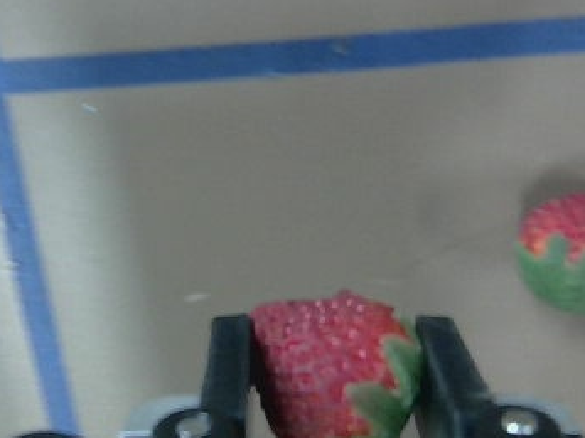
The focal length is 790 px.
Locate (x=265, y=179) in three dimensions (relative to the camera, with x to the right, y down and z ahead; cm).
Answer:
(-0.8, -1.2, 22.9)

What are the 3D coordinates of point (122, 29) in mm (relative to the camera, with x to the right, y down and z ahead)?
(-46, -51, 210)

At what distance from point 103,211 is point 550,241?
126mm

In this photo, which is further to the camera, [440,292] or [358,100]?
[440,292]

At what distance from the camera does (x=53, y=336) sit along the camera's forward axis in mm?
251

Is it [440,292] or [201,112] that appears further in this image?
[440,292]

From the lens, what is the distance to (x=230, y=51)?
0.213 metres

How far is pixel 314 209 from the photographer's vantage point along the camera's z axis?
233 millimetres

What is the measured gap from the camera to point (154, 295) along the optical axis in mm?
245

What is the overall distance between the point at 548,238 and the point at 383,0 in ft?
0.253

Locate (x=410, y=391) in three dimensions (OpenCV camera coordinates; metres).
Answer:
(0.020, 0.029, 0.136)

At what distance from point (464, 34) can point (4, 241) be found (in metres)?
0.147

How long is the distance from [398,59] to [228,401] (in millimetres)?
122

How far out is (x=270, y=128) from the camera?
0.729 ft

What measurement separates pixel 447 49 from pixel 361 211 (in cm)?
5.3

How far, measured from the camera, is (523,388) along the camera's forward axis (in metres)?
0.262

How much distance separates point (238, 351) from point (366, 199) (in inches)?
3.96

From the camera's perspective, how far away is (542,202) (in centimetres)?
23.3

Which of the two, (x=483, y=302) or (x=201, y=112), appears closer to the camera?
(x=201, y=112)

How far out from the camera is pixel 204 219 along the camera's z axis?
23.4 centimetres

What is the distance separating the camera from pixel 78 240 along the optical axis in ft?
0.776
